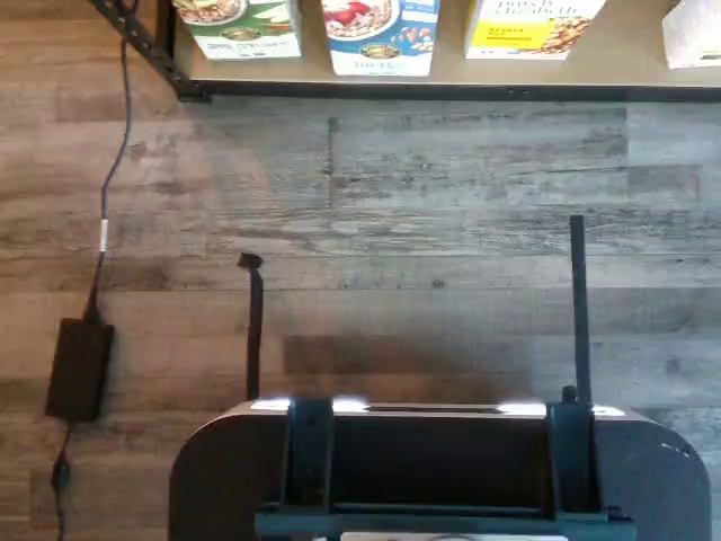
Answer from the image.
**Question:** Depth reading at pixel <246, 179>?
**Answer:** 98.1 centimeters

**Question:** What's the camera's distance to pixel <123, 300>?
**Answer:** 98.4 centimeters

**Question:** Distance between pixel <246, 179> and pixel <123, 300> please
**Answer:** 24.8 centimeters

**Question:** Depth estimate for pixel <423, 386>, please.
**Answer:** 95.9 centimeters

**Question:** In this picture, how far from the camera is pixel <560, 364>?
**Answer:** 95.2 centimeters

**Question:** Let me know the depth of pixel <64, 114>.
**Answer:** 99.7 centimeters

**Question:** How far away from the viewer does pixel <124, 443> sit?
**Answer:** 97.7 centimeters

